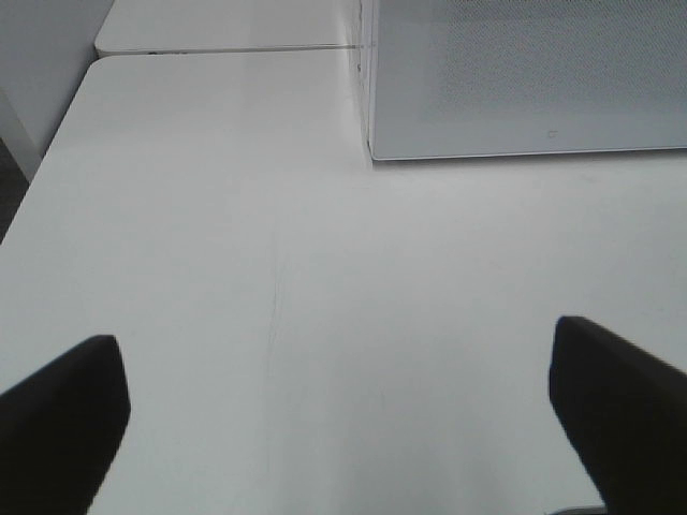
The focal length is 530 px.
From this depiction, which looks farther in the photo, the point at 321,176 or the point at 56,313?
the point at 321,176

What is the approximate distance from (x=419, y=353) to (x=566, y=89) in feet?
0.916

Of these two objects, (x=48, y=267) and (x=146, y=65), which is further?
(x=146, y=65)

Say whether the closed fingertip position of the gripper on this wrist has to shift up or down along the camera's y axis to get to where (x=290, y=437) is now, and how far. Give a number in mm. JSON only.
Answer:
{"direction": "down", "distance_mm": 109}

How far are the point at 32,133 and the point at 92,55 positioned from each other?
210mm

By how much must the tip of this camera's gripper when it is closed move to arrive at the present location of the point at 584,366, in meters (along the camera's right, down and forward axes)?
(0.049, -0.005, -0.014)

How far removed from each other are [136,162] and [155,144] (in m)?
0.033

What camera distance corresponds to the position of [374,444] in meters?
0.365

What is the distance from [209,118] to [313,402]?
37.3 cm

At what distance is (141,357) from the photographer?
1.356 feet

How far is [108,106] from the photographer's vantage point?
63.9 centimetres

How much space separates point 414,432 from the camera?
0.369 m

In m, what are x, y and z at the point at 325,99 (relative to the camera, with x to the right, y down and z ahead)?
(-0.019, -0.163, 0.641)

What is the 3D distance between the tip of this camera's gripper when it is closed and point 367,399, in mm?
280

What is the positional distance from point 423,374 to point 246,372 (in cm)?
13.4

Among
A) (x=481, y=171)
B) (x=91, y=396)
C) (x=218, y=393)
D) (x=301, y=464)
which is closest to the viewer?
(x=91, y=396)

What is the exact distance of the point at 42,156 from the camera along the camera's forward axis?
593 mm

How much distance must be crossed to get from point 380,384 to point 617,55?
0.348 meters

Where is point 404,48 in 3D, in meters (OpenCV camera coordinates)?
(0.052, -0.154, 0.441)

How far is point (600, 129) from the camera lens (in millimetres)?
526

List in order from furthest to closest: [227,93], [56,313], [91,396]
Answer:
[227,93] → [56,313] → [91,396]

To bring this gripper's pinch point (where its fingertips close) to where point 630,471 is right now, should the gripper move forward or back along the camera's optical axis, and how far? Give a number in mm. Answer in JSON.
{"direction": "back", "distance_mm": 26}

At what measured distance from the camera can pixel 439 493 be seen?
34.3 cm

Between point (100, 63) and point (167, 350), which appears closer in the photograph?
point (167, 350)

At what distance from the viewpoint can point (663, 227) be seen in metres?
0.491

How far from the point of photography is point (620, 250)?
474mm

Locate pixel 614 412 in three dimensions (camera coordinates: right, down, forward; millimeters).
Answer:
(50, 33, 98)
